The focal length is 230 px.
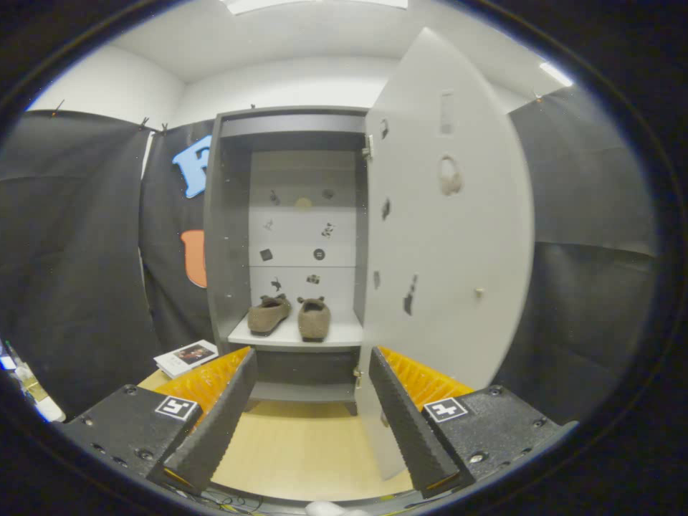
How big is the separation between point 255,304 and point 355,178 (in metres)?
0.61

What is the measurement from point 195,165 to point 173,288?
2.438 feet

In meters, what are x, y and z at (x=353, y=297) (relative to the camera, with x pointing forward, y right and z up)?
(0.785, 0.035, -0.153)

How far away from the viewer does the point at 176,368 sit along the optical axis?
1.770 feet

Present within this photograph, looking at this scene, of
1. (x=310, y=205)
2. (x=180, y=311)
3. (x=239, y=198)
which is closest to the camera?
(x=239, y=198)

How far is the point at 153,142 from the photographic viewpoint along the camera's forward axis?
83.4cm

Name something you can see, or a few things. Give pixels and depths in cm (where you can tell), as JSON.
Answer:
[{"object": "grey shoe cabinet", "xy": [290, 128], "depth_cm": 45.6}, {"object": "wooden floor", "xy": [305, 451]}, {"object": "booklet", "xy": [185, 357], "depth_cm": 62.3}, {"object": "small knob", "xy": [479, 291]}]

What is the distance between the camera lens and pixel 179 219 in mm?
916

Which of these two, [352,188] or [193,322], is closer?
[352,188]

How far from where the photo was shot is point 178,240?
918 mm

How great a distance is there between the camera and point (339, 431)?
0.49 meters

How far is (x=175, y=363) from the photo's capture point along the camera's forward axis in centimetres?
56.5

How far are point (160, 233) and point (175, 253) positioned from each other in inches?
6.12

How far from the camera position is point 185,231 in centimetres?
91.7

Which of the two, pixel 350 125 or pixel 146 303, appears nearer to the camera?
pixel 350 125

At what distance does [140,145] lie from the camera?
0.74 metres

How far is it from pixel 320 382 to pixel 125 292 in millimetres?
1042

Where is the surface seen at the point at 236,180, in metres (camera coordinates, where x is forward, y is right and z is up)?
(0.595, -0.310, 0.269)
